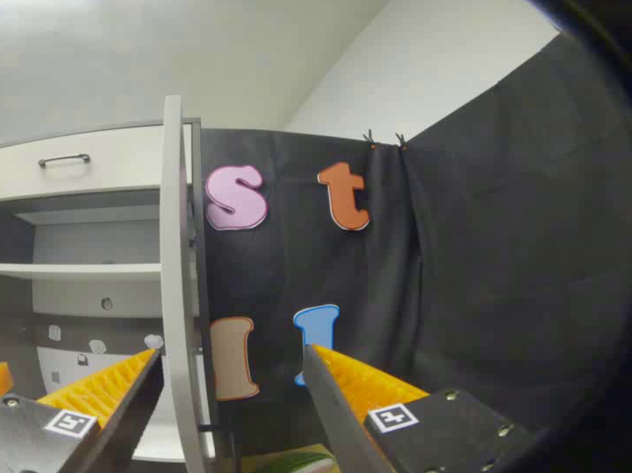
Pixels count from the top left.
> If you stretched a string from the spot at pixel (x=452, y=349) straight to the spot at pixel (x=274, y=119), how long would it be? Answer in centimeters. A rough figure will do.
217 cm
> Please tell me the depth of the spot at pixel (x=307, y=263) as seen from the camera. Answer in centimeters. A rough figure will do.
85 cm
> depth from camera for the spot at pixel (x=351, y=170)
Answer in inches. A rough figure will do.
40 in
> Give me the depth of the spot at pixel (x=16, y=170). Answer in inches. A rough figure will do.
11 in
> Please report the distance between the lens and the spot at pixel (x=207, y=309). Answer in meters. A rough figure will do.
0.40 m
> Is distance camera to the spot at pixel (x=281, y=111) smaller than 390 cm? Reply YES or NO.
YES
